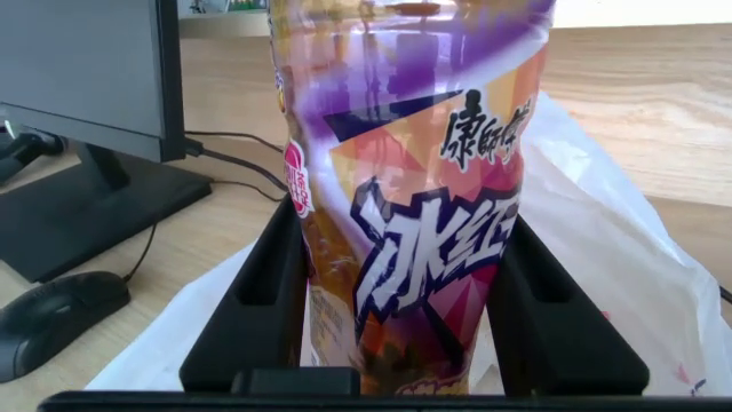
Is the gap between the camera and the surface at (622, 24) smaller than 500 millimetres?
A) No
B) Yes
B
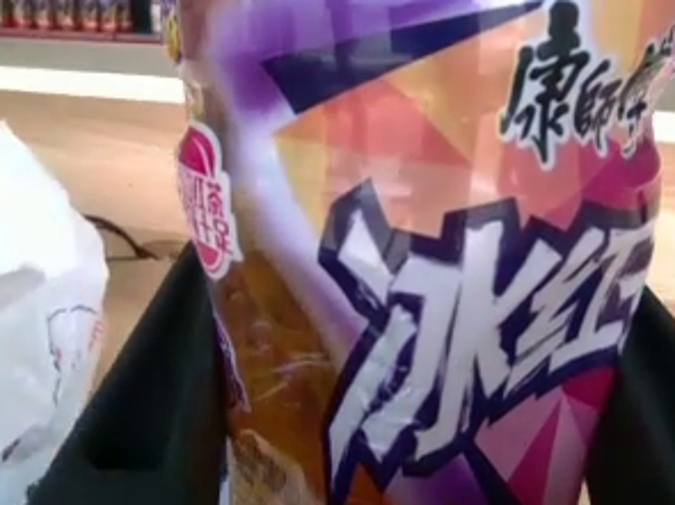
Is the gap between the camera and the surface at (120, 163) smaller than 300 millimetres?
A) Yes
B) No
B
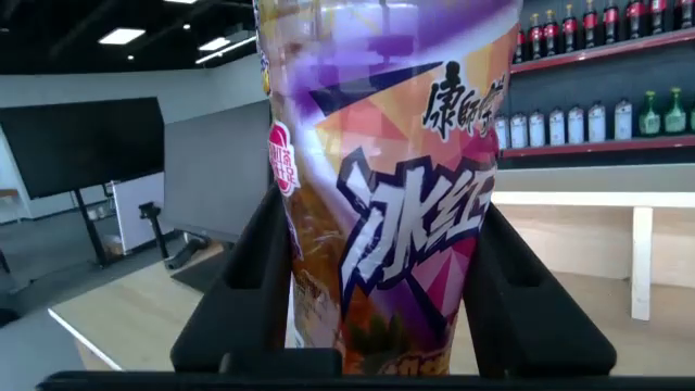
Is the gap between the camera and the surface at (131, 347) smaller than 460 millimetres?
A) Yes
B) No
B
